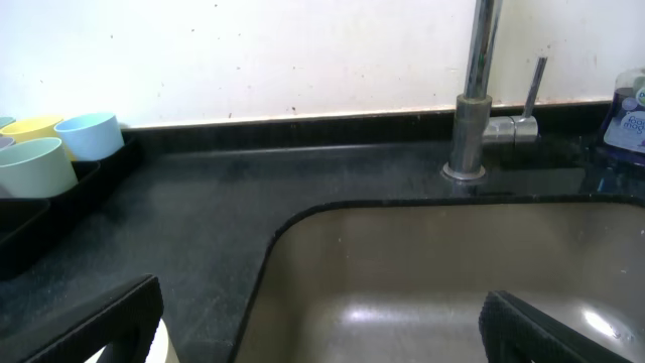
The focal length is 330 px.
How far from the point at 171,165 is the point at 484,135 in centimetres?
41.6

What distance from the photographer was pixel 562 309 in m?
0.311

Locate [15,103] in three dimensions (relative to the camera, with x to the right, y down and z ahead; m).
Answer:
(-0.489, -0.131, 0.519)

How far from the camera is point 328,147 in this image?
474 mm

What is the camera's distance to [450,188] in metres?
0.361

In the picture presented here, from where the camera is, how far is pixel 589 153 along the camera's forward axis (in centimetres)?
39.4

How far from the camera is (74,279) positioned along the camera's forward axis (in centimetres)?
30.9

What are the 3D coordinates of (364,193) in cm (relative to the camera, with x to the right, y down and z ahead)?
(4.6, 0.8, 37.0)

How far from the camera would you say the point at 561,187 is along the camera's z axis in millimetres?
344

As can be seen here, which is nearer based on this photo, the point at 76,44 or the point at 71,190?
the point at 71,190

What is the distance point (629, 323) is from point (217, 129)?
20.05 inches

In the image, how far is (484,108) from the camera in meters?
0.346

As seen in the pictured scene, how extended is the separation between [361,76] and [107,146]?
0.361 meters

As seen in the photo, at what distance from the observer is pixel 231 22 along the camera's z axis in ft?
1.424

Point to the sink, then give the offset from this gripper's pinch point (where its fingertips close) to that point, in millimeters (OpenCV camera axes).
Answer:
[423,282], offset (101, 69, 233)

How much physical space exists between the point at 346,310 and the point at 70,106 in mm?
523

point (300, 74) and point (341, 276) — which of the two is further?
point (300, 74)

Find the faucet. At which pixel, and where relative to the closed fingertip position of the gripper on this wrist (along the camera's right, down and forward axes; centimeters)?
[474, 101], offset (16.0, -11.9, 25.1)

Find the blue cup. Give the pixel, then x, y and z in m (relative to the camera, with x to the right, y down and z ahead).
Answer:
[91, 136], at (-0.305, -0.065, 0.429)
